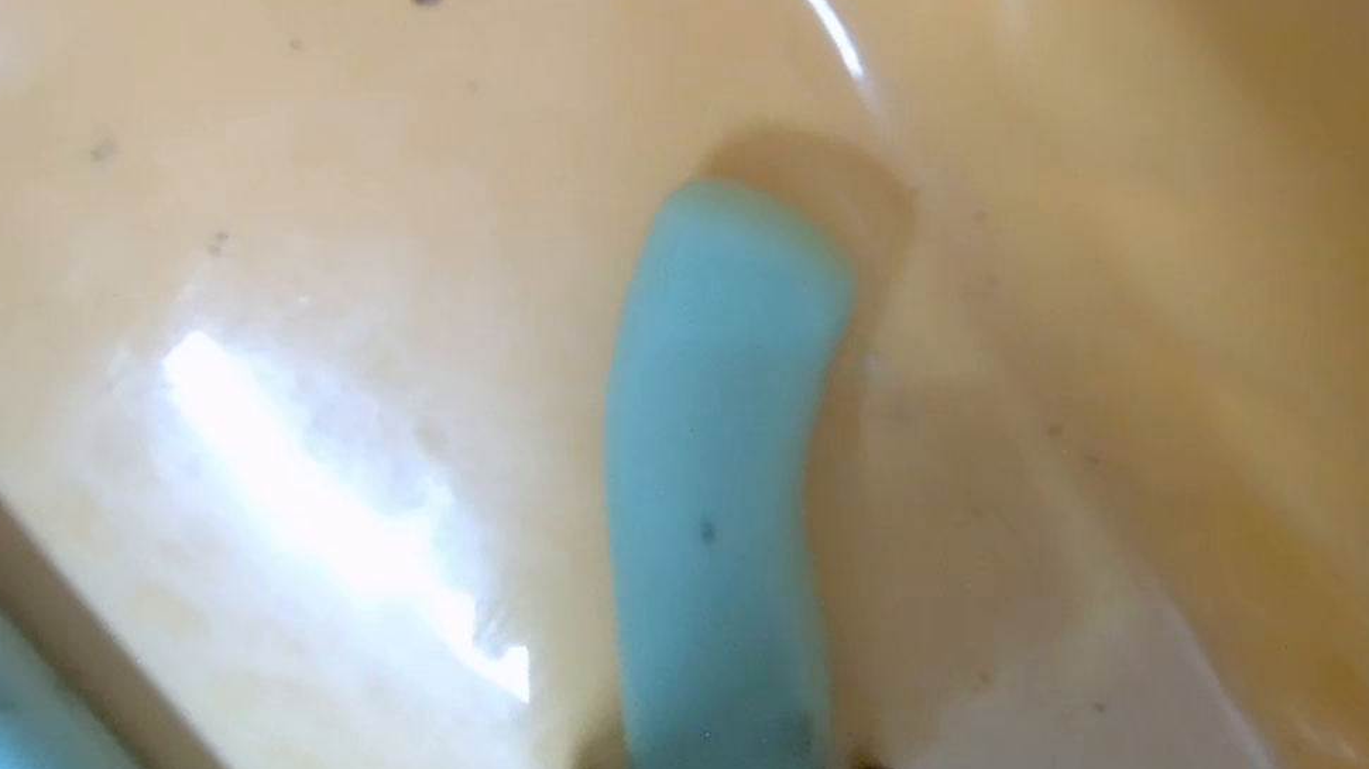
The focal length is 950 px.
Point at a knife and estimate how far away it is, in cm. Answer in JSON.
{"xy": [717, 494], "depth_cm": 8.1}
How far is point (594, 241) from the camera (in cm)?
8.4
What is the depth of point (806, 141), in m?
0.082
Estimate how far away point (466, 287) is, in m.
0.085
